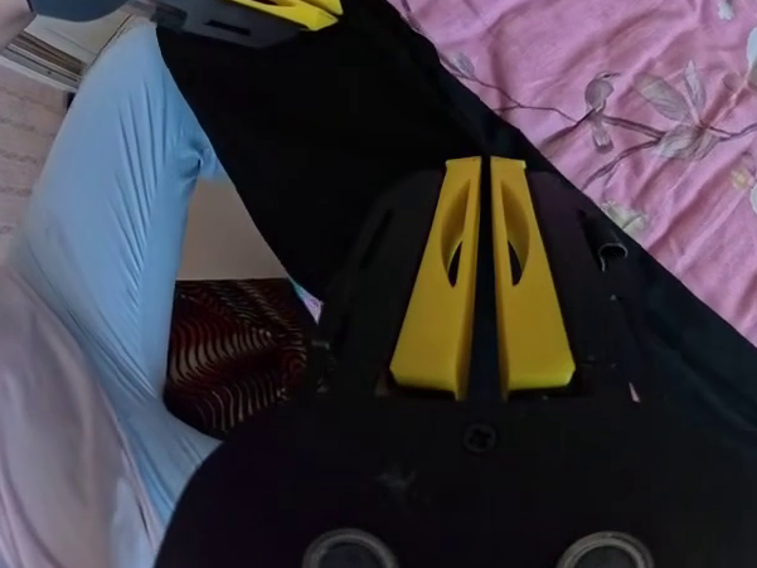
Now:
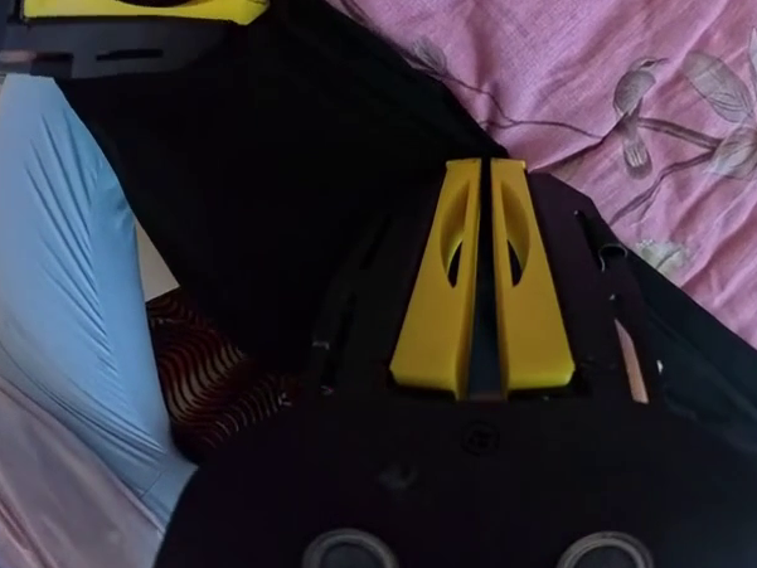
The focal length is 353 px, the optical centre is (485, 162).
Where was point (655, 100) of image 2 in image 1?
[615, 104]
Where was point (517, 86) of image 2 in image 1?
[519, 82]
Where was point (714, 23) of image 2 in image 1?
[659, 55]
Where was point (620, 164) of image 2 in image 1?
[590, 143]
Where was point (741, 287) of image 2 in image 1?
[700, 255]
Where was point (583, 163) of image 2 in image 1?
[565, 139]
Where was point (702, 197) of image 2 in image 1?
[654, 174]
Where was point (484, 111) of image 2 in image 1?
[496, 100]
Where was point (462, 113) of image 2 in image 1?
[481, 99]
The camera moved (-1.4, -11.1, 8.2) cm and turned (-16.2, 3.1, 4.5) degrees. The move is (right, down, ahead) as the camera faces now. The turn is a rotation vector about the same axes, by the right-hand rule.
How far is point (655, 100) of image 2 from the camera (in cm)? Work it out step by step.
In image 1: (615, 104)
Lens distortion: too large to triangulate
Depth by eye ≈ 20.7 cm
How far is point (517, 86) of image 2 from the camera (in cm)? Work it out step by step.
In image 1: (519, 82)
Lens distortion: small
Without the rotation = (519, 82) rotated by (16.2, -3.1, -4.5) degrees = (491, -35)
Disparity in y = -35 − 86 = -121 px
Pixels from centre = -35 − 162 = -197 px
Depth = (focal length × move down − pixels from centre × move ahead) / disparity = (353 × (-11.1) − (-197) × 8.2) / (-121) = (-3918.3 − (-1615.4)) / (-121) = -2302.9 / (-121) = 19.0 cm
